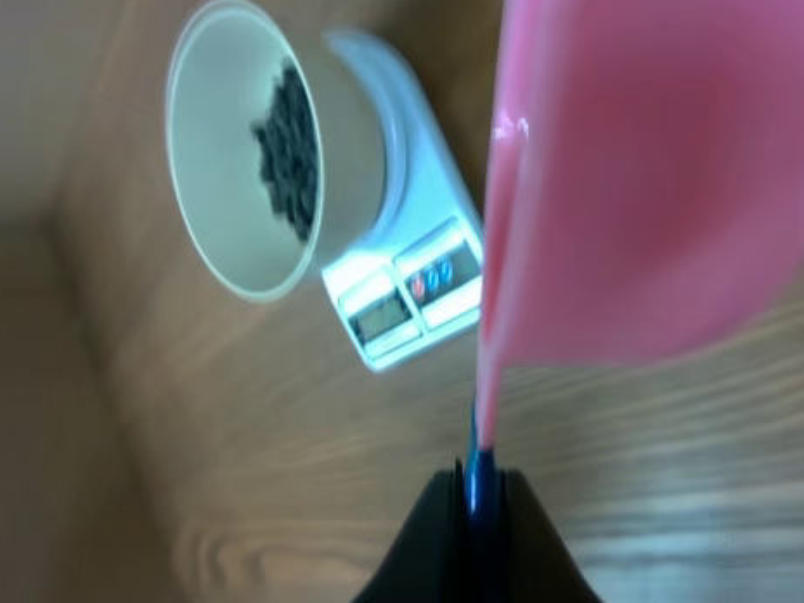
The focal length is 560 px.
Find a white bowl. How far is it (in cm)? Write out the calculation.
Pixel: (234, 49)
Endpoints: (192, 17), (333, 260)
Size in pixels = √((333 − 192)² + (260 − 17)²) = 281 px
Real size ≈ 16.3 cm
Distance = focal length × real size ÷ size in pixels = 560 × 16.3 ÷ 281 = 32.5 cm
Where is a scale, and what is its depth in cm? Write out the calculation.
Pixel: (404, 281)
Endpoints: (402, 56), (402, 361)
Size in pixels = 361 − 56 = 305 px
Real size ≈ 20.4 cm
Distance = focal length × real size ÷ size in pixels = 560 × 20.4 ÷ 305 = 37.5 cm
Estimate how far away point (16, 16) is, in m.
0.560
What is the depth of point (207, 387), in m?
0.658
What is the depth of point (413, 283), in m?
0.373
